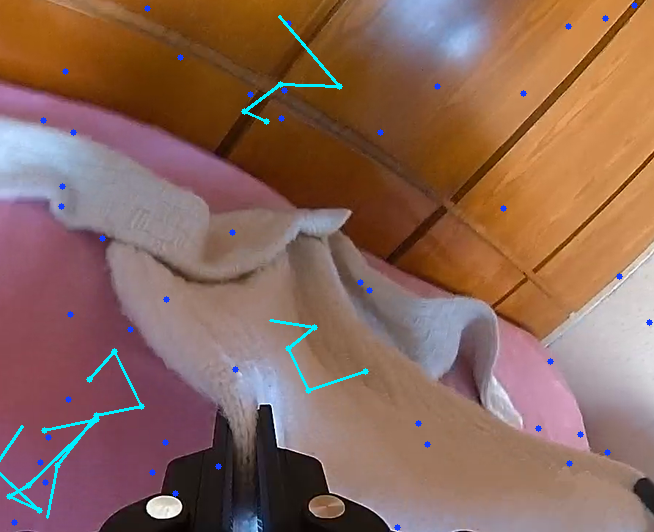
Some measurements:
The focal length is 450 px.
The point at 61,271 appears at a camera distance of 28.5 cm.
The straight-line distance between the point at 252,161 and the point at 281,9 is 19.8 cm.
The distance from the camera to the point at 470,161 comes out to 64.5 cm.
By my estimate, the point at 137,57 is 43.2 cm from the camera.
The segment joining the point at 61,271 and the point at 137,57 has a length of 28.1 cm.
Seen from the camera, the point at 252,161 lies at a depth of 56.0 cm.
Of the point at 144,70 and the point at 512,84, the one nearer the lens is the point at 144,70.
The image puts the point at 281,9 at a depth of 44.3 cm.
